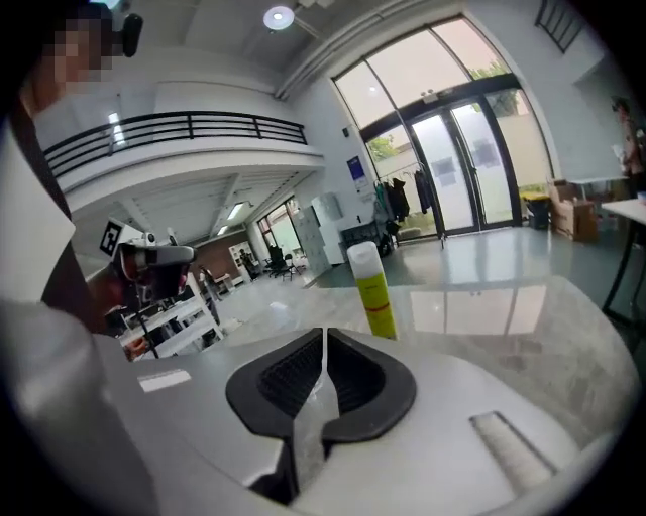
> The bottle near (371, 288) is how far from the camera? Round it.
~0.3 meters
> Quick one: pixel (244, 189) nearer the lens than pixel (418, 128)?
nope
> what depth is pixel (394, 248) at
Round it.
~3.1 meters
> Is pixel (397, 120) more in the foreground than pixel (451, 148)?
nope
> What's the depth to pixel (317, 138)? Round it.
~3.1 meters
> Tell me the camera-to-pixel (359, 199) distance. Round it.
~3.1 meters
